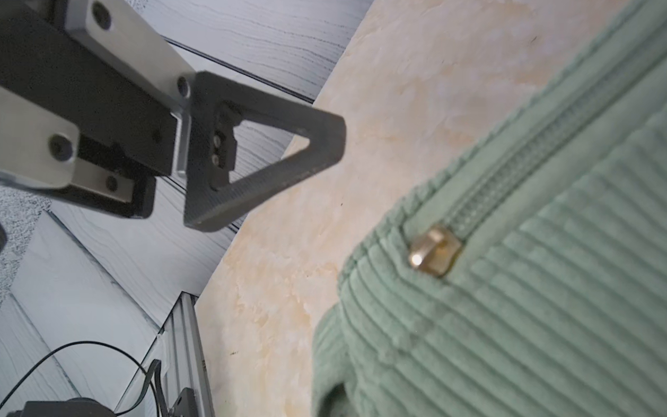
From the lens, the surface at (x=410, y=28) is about 40.4 centimetres away.
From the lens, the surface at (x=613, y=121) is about 6.3 centimetres away.
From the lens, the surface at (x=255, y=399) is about 31.3 centimetres away.
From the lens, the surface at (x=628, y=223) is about 6.0 centimetres away.
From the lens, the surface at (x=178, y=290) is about 58.8 centimetres away.
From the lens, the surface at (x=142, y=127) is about 14.4 centimetres away.
